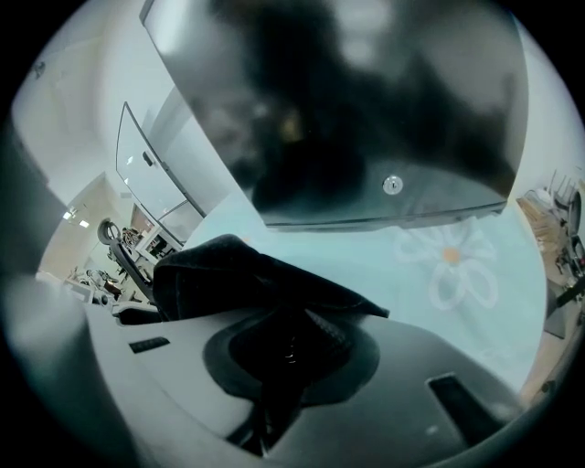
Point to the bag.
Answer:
(220, 266)

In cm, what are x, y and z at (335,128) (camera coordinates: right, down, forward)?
(3.8, -9.3, 10.3)

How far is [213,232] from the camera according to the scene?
42.8cm

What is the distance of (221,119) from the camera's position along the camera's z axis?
12.4 centimetres

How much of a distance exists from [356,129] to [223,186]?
120.3 cm

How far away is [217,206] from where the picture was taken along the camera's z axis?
0.640 metres

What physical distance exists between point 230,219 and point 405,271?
1.515 feet

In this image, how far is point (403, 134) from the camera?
0.279 feet

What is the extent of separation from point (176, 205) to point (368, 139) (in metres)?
1.330

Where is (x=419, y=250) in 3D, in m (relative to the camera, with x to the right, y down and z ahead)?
(0.155, 0.024, 0.134)

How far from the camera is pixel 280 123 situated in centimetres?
11.5

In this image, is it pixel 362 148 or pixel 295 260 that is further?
pixel 295 260

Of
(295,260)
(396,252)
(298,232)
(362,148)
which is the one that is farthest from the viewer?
(298,232)

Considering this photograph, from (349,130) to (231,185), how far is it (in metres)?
1.120

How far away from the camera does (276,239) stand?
26.5 centimetres

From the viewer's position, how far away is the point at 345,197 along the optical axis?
0.505ft

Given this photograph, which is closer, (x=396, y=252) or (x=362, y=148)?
(x=362, y=148)

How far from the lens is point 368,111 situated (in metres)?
0.084
